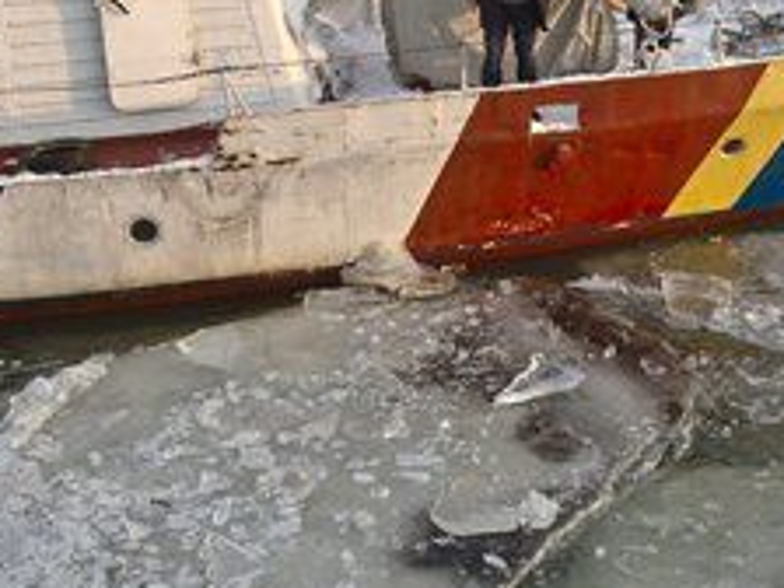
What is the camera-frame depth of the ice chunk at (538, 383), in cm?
626.2
